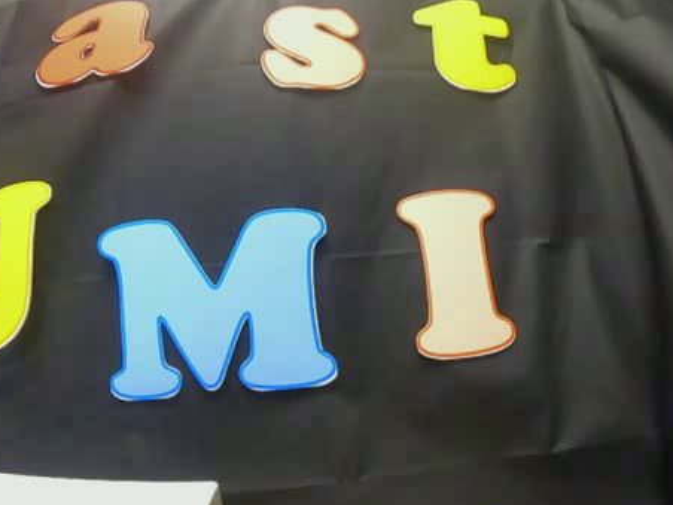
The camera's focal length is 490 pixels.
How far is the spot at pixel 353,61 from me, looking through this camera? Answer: 79.1 cm
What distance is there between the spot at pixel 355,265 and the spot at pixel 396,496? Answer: 41.0 cm
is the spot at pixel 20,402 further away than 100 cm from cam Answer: no
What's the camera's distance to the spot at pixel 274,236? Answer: 70.2 cm
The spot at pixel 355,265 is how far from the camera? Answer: 71.2 cm
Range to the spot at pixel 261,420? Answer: 64.1 cm
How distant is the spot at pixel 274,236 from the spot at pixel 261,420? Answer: 30.8 cm
